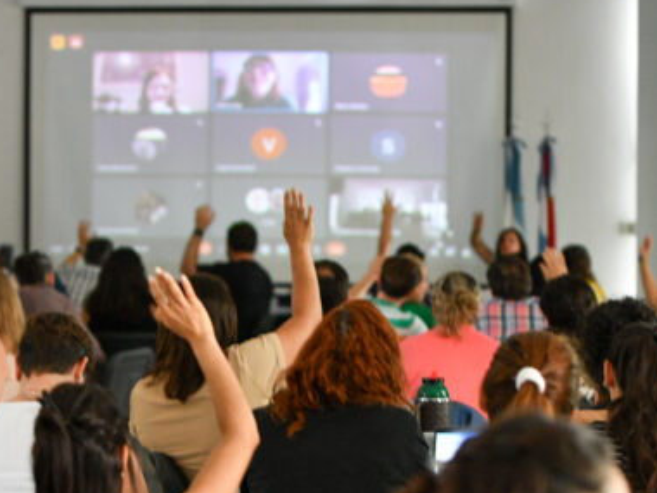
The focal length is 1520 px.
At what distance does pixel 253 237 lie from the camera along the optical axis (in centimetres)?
992

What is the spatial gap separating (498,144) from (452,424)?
9.30 metres

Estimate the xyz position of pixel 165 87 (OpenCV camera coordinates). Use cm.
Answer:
(-151, -147, 1402)

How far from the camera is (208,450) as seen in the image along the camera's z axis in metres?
4.55

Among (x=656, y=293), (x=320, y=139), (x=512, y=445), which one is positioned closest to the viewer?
(x=512, y=445)

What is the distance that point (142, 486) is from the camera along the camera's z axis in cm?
308

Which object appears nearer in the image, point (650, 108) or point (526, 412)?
point (526, 412)

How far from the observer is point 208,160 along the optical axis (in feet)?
45.9

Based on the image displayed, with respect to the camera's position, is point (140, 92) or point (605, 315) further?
point (140, 92)

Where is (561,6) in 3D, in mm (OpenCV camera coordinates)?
(2142, -2215, 14071)

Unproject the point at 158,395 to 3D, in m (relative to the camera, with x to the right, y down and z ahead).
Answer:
(-0.52, 0.45, 4.59)

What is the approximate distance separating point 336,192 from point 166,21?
2227 mm

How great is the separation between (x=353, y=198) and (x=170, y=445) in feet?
31.3

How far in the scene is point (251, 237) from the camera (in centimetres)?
988

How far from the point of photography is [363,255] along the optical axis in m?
14.0

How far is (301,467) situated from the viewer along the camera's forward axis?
12.1 feet

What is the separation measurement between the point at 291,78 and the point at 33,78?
242 centimetres

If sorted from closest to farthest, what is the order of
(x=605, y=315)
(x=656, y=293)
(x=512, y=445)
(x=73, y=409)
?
(x=512, y=445), (x=73, y=409), (x=605, y=315), (x=656, y=293)

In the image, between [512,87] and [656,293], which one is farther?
[512,87]

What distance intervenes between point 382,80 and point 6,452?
10.4 meters

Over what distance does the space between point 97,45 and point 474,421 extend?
31.6ft

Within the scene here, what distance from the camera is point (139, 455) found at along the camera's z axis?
4.05 m

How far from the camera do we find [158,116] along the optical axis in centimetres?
1402
